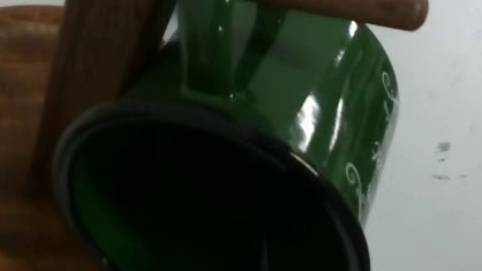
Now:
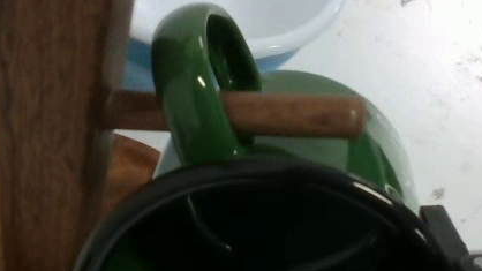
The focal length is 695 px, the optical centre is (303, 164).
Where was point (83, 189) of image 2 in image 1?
[141, 43]
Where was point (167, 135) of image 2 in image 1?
hidden
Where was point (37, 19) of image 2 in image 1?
out of view
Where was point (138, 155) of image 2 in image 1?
hidden
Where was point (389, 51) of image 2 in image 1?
hidden
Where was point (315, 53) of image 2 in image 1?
out of view
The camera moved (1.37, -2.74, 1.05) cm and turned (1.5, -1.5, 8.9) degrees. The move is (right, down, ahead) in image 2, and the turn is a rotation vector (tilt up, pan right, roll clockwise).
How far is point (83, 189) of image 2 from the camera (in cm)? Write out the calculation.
In image 1: (141, 43)
Lens distortion: small
Without the rotation = (141, 43) rotated by (-1.5, 1.5, -8.9) degrees = (145, 87)
Shift in y = 87 - 189 = -102 px
Pixels from centre = 87 - 164 = -77 px
Depth = (focal length * move down - pixels from centre * move ahead) / shift = (695 * (-2.74) - (-77) * 1.05) / (-102) = (-1904.3 - (-80.85)) / (-102) = -1823.45 / (-102) = 17.9 cm
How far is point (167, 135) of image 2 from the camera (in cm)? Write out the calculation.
In image 1: hidden, so can't triangulate
Depth by eye ~ 32.9 cm
